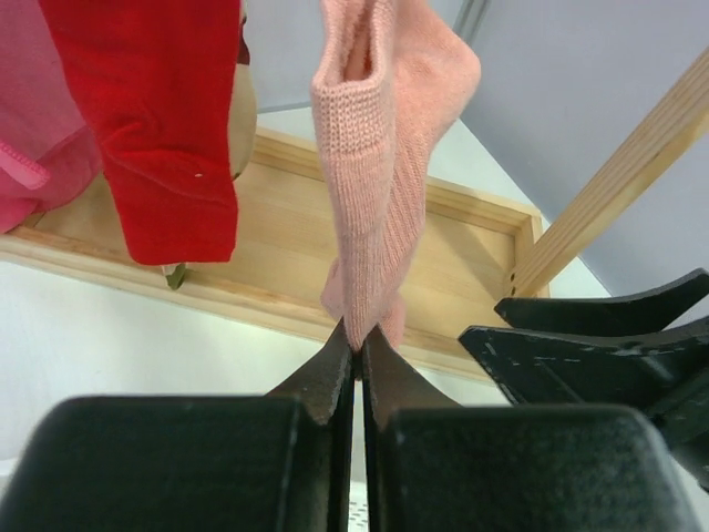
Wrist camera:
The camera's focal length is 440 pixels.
The pale pink sock seen at column 382, row 166 sits 8.7 centimetres from the camera.
Of the spot at column 645, row 60 and the red sock seen at column 167, row 123, the camera is farther from the spot at column 645, row 60.
The spot at column 645, row 60 and the spot at column 57, row 310 are 70.6 centimetres apart.
Measured from the camera, the farther of the spot at column 640, row 244 and the spot at column 515, row 72 is the spot at column 515, row 72.
